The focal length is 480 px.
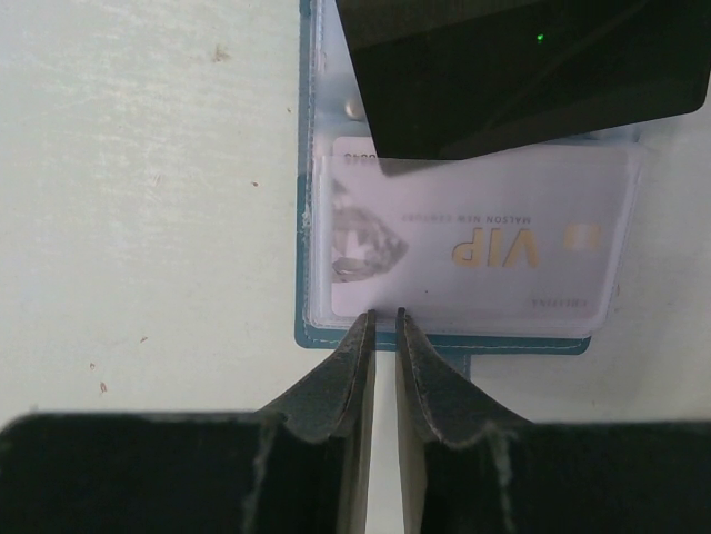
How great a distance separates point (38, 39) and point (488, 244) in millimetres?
135

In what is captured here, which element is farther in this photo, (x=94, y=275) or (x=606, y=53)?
(x=94, y=275)

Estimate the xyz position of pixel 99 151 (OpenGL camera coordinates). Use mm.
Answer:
(-74, 33, -143)

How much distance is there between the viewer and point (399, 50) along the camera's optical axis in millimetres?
113

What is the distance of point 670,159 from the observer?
0.146 m

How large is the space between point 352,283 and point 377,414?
0.205 ft

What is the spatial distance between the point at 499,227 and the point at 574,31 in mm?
54

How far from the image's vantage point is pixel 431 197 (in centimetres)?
13.6

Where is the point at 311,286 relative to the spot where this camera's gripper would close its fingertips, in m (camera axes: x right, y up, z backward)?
(-0.023, 0.011, -0.001)

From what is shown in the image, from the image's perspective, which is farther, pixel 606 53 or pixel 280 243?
pixel 280 243

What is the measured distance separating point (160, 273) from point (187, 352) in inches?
1.17

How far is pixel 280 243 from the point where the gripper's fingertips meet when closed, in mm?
41

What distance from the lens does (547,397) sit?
179 millimetres

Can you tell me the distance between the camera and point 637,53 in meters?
0.110

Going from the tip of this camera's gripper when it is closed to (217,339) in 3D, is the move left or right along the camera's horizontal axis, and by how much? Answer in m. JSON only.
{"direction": "left", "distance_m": 0.056}

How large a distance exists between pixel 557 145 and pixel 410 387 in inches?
3.41

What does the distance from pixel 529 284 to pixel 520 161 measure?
0.038 metres

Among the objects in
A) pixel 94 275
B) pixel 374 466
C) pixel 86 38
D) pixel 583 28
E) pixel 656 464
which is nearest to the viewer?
pixel 656 464

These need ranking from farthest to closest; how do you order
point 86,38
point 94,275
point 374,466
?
point 374,466 → point 94,275 → point 86,38

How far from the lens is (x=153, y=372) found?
0.171 metres

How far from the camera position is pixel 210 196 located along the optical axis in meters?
0.148

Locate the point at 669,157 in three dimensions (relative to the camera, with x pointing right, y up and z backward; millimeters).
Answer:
(101, 35, -146)

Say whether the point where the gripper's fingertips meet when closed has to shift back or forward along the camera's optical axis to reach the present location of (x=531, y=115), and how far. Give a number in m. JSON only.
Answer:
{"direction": "back", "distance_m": 0.029}

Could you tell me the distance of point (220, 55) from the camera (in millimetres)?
134

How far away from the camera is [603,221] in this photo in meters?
0.141

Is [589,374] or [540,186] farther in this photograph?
[589,374]

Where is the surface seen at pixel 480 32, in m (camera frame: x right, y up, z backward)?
(0.029, 0.055, -0.110)
